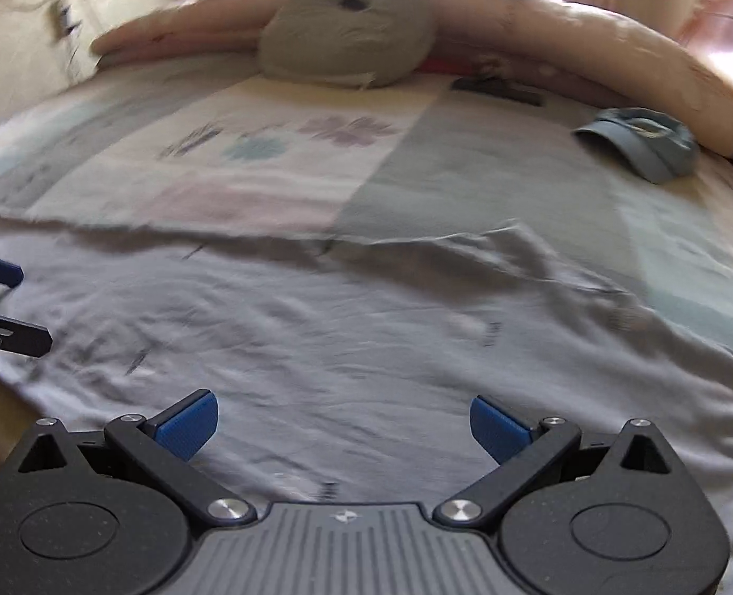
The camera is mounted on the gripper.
**Distance from point (367, 216) to point (626, 266) (m)?**
0.207 metres

**Estimate depth: point (626, 266). (in m)**
0.260 metres

**what depth is point (508, 18) at
(in m)**
0.586 metres

**depth of point (109, 23) relative to point (523, 315), how much more
(in m)**
1.123 metres

**Going by depth from the camera, is point (352, 496) the nearer one relative to point (231, 195)?**
Yes

**Could you estimate how far point (367, 216) is from the camera (m)?**
0.283 metres

